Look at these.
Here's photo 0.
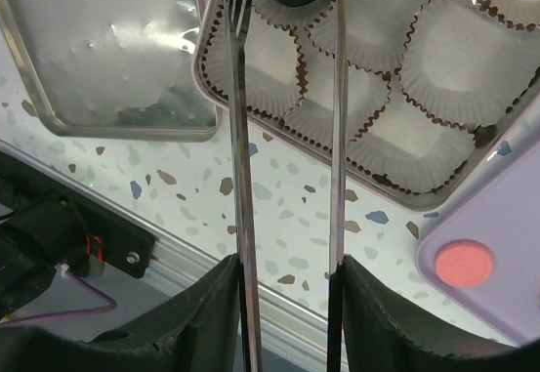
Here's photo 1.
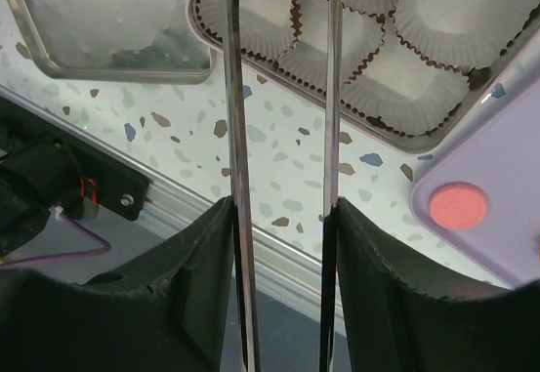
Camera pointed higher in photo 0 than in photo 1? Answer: yes
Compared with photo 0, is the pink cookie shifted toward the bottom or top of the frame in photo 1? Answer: top
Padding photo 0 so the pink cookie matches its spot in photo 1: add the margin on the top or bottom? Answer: bottom
